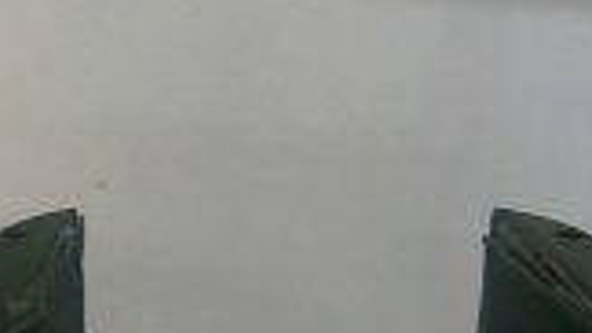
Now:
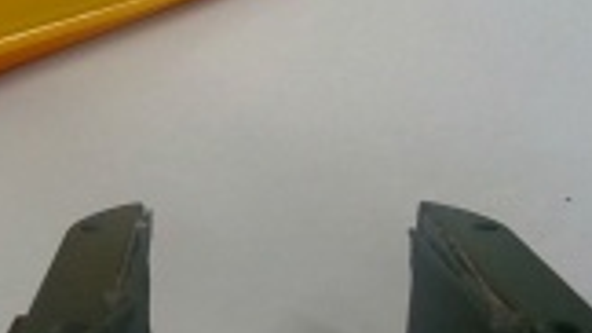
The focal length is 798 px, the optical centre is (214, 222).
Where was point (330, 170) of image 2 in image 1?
out of view
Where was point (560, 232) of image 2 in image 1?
[89, 222]
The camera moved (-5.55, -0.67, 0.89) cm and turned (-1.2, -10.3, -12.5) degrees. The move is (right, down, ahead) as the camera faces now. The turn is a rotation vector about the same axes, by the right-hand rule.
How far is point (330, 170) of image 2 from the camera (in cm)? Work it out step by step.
Same point in image 1: out of view, so can't triangulate
Depth by eye: about 15.0 cm
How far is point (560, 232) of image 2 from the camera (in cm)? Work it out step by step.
Same point in image 1: (89, 222)
Lens distortion: small
With the camera's turn undone = (89, 222) rotated by (1.2, 10.3, 12.5) degrees = (237, 194)
Disparity in x = 237 - 560 = -323 px
Pixels from centre = 237 - 214 = 23 px
Depth = (focal length * move right - pixels from centre * move ahead) / disparity = (798 * (-5.55) - 23 * 0.89) / (-323) = (-4428.9 - 20.47) / (-323) = -4449.37 / (-323) = 13.8 cm
